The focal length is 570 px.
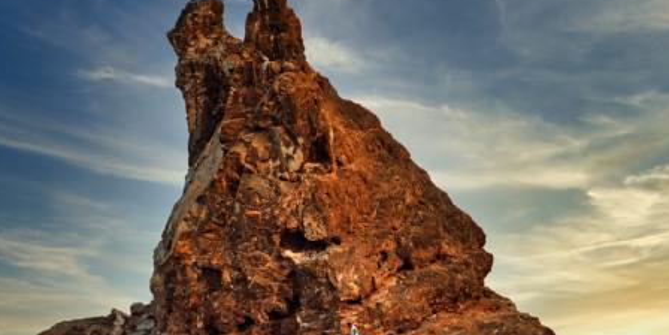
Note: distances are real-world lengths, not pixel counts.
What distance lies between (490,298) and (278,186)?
14107mm

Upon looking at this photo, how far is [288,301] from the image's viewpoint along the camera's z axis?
31251mm

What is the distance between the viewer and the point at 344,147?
115 ft

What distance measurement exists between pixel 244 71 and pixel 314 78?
5.42 metres

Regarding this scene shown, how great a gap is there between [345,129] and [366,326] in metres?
12.5

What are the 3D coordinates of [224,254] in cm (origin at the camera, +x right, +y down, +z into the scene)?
(-629, 501, 3278)

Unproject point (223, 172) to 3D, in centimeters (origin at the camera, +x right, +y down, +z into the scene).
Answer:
(-669, 31, 3437)

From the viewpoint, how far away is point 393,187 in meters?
35.2

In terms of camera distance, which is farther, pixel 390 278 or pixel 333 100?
pixel 333 100

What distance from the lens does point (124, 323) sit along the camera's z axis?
140ft

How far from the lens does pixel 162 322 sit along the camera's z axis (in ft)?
116

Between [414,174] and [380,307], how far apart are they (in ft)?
34.3

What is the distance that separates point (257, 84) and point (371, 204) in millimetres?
11616

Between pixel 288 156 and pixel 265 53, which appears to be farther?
pixel 265 53

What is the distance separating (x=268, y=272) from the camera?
31568 mm

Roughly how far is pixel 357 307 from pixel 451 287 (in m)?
5.93

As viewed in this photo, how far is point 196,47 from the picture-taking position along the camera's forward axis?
42.8 metres

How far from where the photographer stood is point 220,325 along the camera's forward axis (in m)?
31.5

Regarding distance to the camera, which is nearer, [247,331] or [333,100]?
[247,331]

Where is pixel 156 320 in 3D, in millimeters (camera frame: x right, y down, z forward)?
(-12219, 10484, 39262)

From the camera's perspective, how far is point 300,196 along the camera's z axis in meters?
32.5
